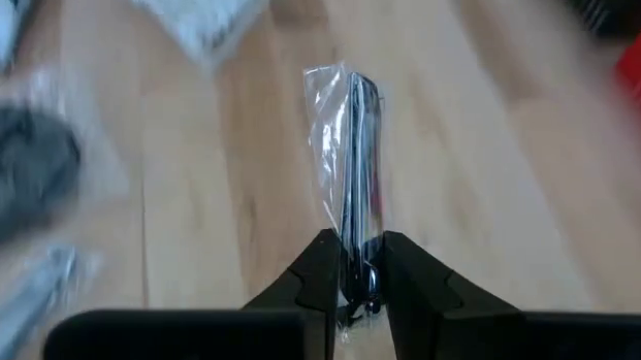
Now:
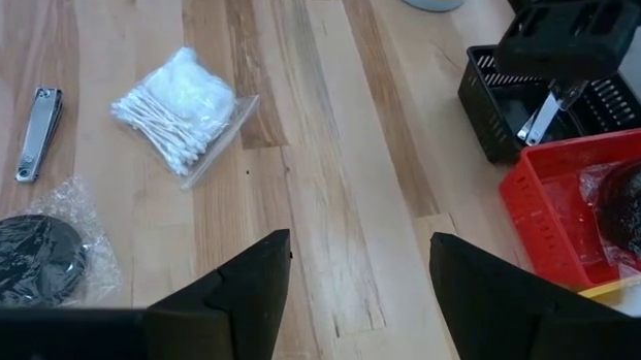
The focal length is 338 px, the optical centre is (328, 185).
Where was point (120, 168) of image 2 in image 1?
[121, 54]
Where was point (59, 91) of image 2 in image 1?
out of view
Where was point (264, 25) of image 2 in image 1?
out of view
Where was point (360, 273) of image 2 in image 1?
[446, 173]
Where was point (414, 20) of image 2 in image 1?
out of view
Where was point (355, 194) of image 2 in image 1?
[427, 79]
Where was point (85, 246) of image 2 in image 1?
[79, 144]
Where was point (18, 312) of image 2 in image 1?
on the gripper
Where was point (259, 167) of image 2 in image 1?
[300, 50]
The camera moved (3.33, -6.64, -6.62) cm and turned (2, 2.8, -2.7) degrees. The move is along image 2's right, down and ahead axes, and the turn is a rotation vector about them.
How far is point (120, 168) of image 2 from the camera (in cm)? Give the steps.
Match in image 1: (121, 54)
Lens distortion: small
Without the rotation = (121, 54) rotated by (-2, -2.8, 2.7) degrees = (107, 53)
Disparity in y = 53 - 168 = -115 px
Pixels from centre = 53 - 185 = -132 px
Depth = (focal length * move down - pixels from centre * move ahead) / disparity = (338 * (-6.64) - (-132) * (-6.62)) / (-115) = (-2244.32 - 873.84) / (-115) = -3118.16 / (-115) = 27.1 cm
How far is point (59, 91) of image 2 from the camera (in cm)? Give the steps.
Match in image 1: out of view, so can't triangulate
Estimated depth ≈ 27.4 cm
